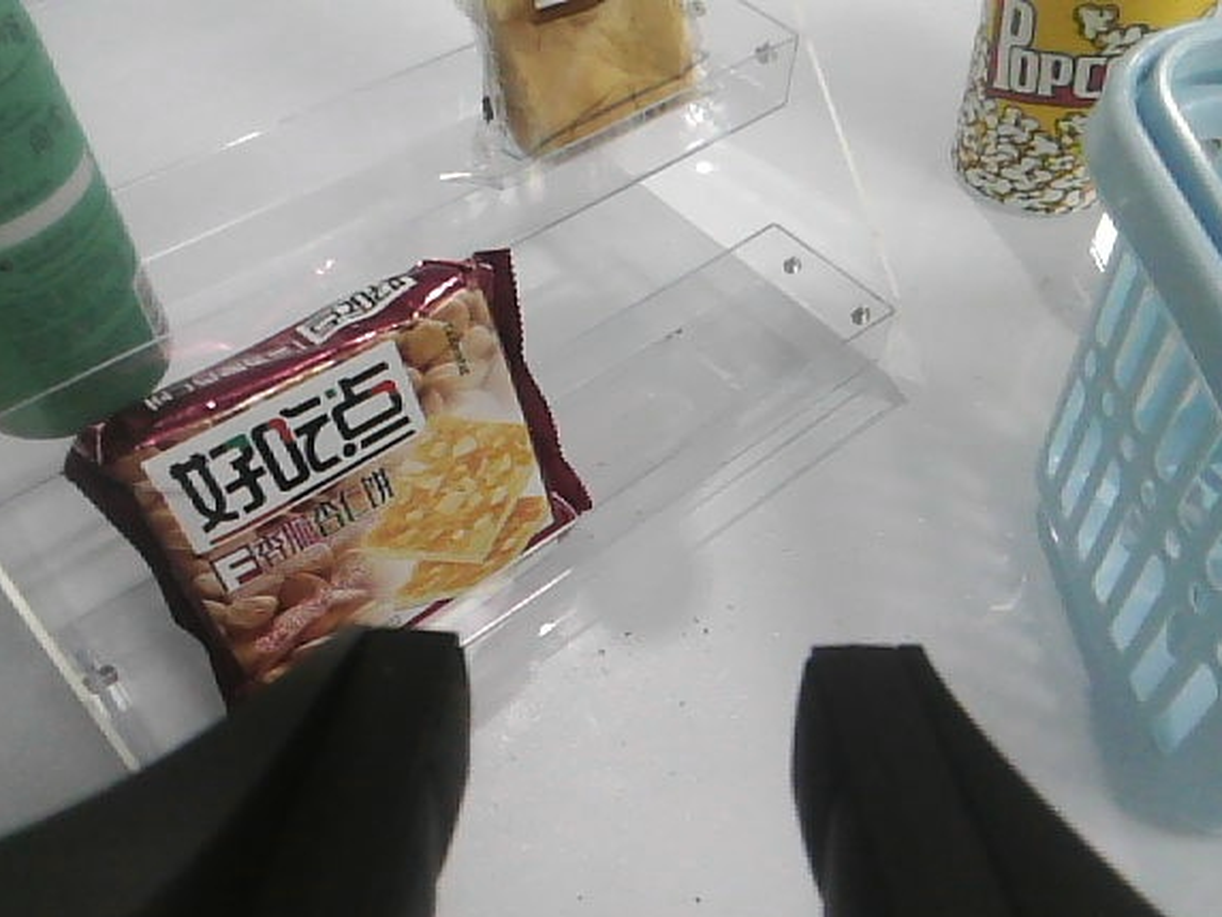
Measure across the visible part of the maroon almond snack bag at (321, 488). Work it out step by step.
Physical span ≈ 13.4 cm
Endpoints: (154, 573), (532, 383)
Apparent span = √((532 − 154)² + (573 − 383)²) = 423 px
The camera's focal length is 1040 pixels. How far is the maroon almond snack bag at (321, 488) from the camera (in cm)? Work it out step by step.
Distance from the camera = focal length × physical span ÷ apparent span = 1040 × 13.4 ÷ 423 = 32.9 cm
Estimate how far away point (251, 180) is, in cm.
56.8
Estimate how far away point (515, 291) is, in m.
0.35
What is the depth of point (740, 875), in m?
0.35
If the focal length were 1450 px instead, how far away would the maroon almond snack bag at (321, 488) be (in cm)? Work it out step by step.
Distance from the camera = focal length × physical span ÷ apparent span = 1450 × 13.4 ÷ 423 = 45.9 cm
